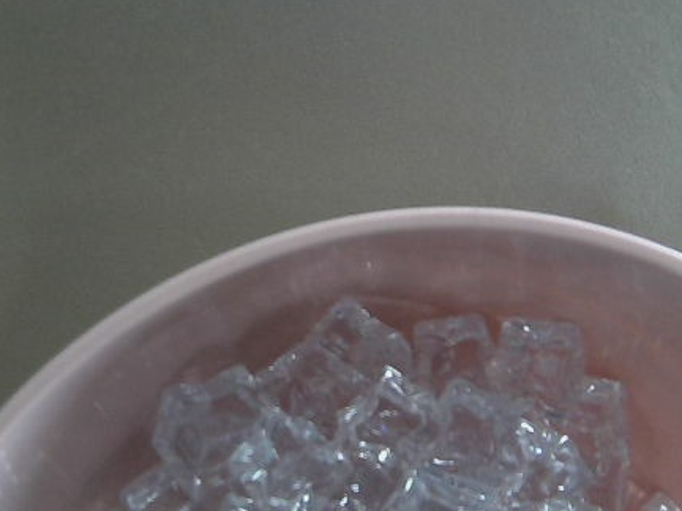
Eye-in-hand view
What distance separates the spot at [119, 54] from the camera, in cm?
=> 21.8 centimeters
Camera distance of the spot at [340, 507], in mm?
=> 177 millimeters
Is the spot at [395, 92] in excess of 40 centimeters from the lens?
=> No
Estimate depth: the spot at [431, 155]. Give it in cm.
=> 22.5 centimeters
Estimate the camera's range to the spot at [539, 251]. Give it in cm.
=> 13.5 centimeters
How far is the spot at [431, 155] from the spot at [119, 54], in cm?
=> 10.0 centimeters
